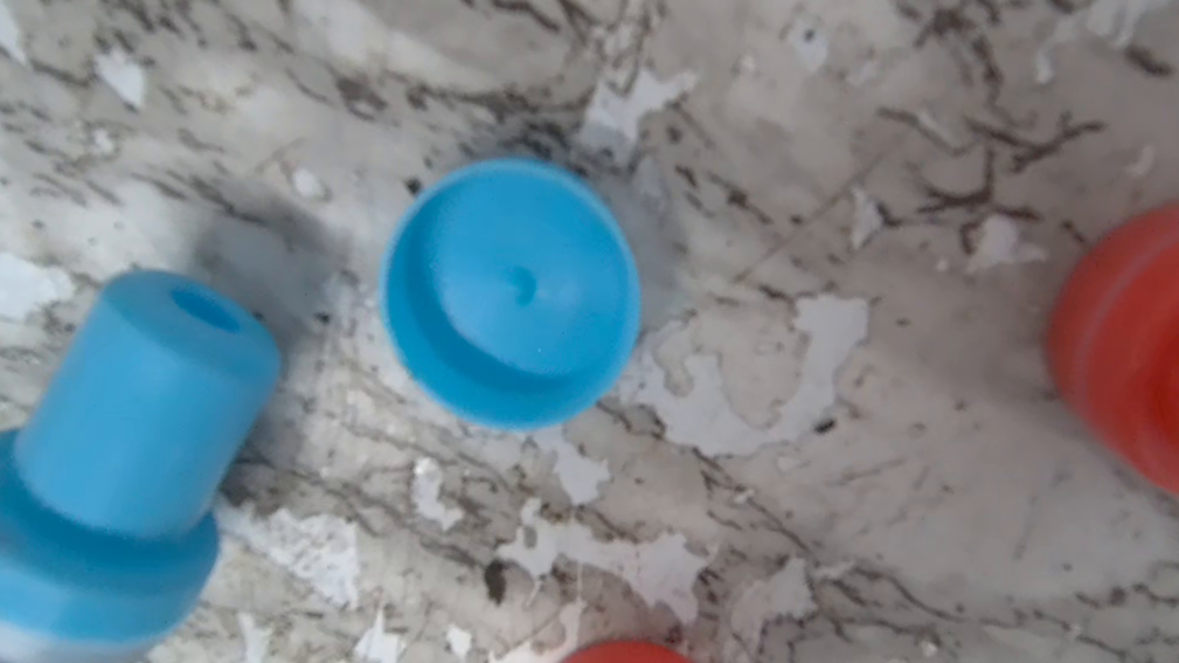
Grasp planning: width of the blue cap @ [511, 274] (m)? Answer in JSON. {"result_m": 0.026}
